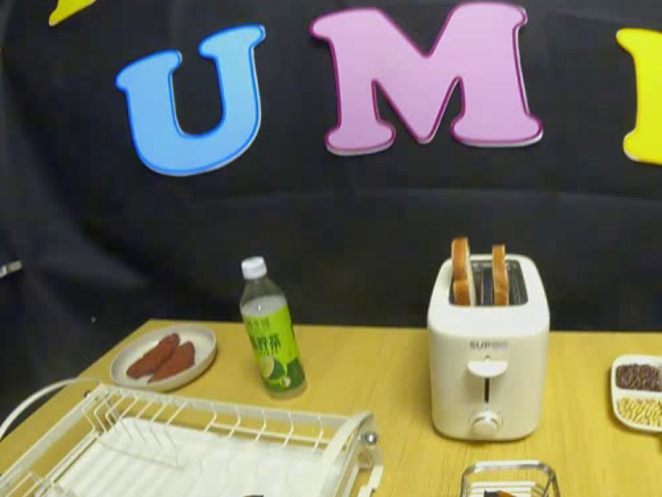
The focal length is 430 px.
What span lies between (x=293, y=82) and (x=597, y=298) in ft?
2.210

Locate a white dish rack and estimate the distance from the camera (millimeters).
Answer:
(180, 460), 432 millimeters

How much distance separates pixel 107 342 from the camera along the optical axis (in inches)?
40.54

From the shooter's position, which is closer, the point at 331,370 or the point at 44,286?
the point at 331,370

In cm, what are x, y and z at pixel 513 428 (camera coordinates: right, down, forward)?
(18.6, 20.6, 37.9)

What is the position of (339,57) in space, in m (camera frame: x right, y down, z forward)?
(0.005, -0.360, 0.643)

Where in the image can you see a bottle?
(269,328)

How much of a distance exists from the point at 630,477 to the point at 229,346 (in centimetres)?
64.1

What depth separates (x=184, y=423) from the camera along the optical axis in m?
0.508

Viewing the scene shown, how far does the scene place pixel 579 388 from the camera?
1.488 feet

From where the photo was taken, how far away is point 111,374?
638mm

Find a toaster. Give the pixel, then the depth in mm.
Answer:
[489, 361], 361 mm

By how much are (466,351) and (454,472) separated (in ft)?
0.487

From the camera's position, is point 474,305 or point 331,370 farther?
point 331,370

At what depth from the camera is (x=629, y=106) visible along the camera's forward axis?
0.543 meters

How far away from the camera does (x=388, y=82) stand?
639 mm

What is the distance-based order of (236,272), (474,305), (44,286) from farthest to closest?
(44,286), (236,272), (474,305)

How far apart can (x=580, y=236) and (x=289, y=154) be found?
511mm

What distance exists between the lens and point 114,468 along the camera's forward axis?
426 mm

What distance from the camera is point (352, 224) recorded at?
0.738 meters
